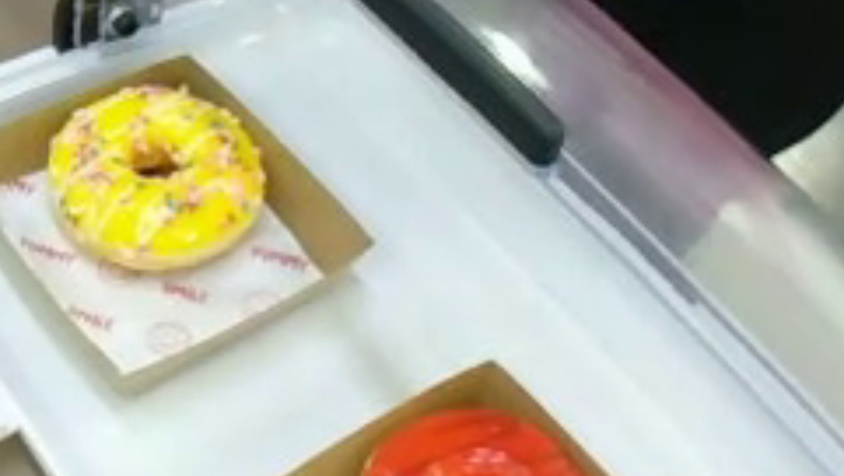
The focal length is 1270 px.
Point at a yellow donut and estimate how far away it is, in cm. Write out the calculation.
Position in the image: (155, 169)
Edges: (50, 178), (264, 178)
Apparent size = 264 − 50 = 214 px
Actual size ≈ 9.3 cm
Distance = focal length × actual size ÷ apparent size = 1270 × 9.3 ÷ 214 = 55.2 cm
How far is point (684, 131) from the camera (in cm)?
38.0
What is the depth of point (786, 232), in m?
0.368
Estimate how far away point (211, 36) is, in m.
0.633
